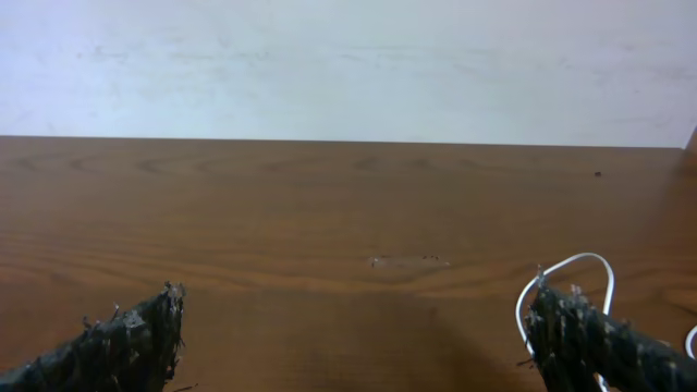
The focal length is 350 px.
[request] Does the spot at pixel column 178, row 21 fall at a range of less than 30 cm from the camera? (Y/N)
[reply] N
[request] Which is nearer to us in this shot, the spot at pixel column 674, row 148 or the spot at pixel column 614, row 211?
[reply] the spot at pixel column 614, row 211
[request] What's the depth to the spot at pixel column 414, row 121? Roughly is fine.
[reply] ~57 cm
